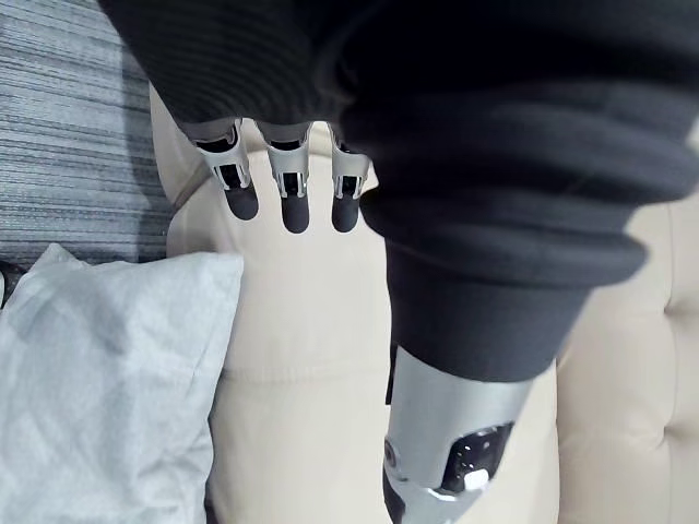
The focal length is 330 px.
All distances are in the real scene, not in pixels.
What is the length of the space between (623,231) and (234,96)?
0.271ft

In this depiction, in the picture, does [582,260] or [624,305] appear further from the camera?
[624,305]

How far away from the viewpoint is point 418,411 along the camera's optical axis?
0.206 ft

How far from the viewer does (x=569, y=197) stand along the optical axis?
0.05m

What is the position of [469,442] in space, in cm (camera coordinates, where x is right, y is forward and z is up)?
(2.0, 6.0, -3.1)

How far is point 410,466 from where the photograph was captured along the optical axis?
6.4 centimetres

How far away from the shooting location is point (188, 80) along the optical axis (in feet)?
0.23

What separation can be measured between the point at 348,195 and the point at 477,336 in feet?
0.35

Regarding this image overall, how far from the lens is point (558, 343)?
62 millimetres

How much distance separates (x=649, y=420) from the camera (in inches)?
21.91

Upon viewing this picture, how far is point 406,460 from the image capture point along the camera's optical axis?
0.211ft

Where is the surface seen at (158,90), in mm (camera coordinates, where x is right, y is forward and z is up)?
(-47, 78, 43)

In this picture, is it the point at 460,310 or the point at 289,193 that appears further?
the point at 289,193

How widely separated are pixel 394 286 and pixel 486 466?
0.04 metres

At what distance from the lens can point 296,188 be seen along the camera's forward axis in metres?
0.17

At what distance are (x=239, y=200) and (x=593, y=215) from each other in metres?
0.15

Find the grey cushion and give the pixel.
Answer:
(103, 382)

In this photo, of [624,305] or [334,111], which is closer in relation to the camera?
[334,111]
